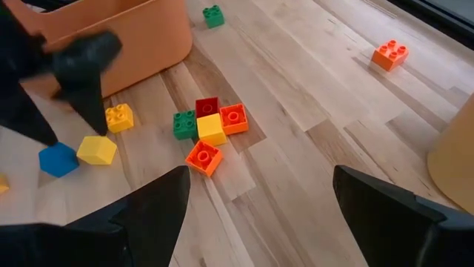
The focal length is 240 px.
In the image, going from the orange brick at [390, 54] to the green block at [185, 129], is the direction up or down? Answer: down
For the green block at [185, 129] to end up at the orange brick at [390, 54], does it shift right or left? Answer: right
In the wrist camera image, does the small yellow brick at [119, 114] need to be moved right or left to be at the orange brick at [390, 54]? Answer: right
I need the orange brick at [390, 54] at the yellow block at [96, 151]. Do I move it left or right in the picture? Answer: left
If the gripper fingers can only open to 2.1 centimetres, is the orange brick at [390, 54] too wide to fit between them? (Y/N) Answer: Y
